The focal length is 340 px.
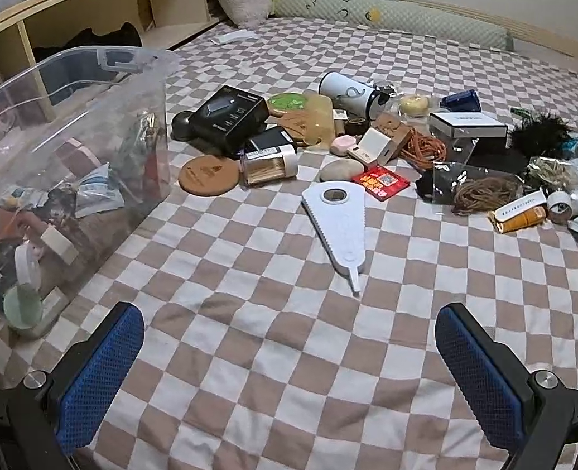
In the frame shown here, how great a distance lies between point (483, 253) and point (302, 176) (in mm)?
292

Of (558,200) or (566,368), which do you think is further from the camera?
(558,200)

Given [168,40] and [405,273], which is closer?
[405,273]

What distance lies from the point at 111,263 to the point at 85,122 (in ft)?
0.646

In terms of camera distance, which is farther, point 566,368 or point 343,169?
point 343,169

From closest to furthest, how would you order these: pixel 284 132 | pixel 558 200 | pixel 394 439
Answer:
pixel 394 439 < pixel 558 200 < pixel 284 132

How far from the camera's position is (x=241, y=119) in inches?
20.86

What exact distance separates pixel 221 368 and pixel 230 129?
363 mm

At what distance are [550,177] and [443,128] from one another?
0.209 meters

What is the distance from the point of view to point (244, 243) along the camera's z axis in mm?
435

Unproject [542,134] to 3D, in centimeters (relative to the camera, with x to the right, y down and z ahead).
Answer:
(48.4, -18.0, 50.4)

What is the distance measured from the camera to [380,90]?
2.120 feet

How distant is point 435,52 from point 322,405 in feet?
3.339

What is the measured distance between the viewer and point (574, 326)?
301 mm

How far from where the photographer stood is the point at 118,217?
1.341 feet

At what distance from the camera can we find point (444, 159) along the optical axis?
1.548ft

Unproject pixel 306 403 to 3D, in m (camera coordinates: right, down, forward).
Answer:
(0.015, 0.155, 0.290)

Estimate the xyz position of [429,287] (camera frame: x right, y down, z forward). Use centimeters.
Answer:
(16.0, 6.2, 36.8)

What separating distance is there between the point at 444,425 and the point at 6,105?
2.223ft

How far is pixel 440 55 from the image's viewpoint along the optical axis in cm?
87.0

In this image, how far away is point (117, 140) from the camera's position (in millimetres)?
350

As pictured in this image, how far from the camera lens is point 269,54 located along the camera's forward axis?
33.96 inches

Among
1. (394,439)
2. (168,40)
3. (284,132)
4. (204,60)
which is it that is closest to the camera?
(394,439)
